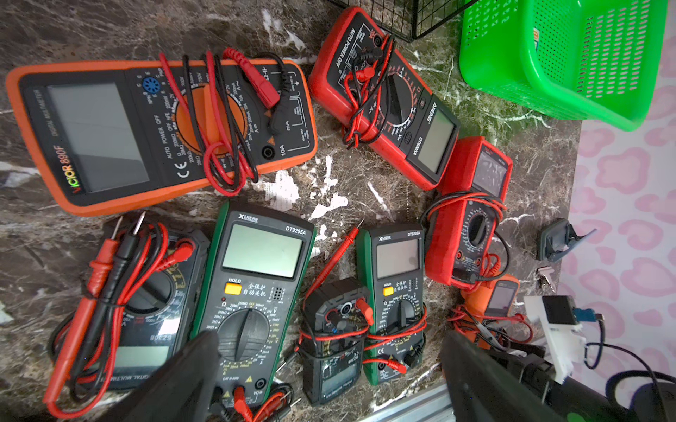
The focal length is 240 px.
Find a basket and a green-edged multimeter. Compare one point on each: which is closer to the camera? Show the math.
Basket: at (567, 57), depth ≈ 43.0 cm
Green-edged multimeter: at (261, 243), depth ≈ 20.2 cm
Compare the depths: 20.2 < 43.0
Answer: green-edged multimeter
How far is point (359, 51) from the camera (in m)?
0.211
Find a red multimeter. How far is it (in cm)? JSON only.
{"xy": [414, 144], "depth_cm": 25.3}
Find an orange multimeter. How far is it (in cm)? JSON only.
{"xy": [106, 128], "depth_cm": 13.9}
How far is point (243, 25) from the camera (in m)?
0.202
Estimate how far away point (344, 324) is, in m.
0.204
